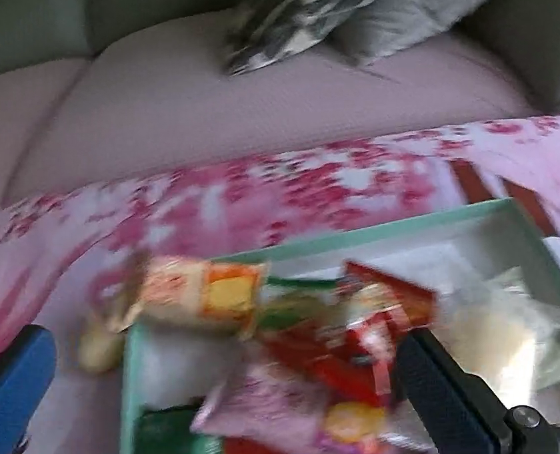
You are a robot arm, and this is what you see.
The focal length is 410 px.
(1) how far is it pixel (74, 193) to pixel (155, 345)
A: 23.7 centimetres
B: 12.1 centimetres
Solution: A: 23.7 centimetres
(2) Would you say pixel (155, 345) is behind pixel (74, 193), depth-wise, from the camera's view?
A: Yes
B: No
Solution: B: No
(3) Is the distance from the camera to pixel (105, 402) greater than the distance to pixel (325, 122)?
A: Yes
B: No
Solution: B: No
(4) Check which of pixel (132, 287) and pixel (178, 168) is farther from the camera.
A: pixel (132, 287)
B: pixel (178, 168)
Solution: B: pixel (178, 168)
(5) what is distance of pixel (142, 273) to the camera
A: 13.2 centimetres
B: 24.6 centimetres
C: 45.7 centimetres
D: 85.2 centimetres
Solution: B: 24.6 centimetres
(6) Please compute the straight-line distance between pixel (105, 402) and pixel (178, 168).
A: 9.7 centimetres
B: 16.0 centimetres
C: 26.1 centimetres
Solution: C: 26.1 centimetres
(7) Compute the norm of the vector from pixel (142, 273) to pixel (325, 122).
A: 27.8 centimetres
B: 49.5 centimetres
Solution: A: 27.8 centimetres
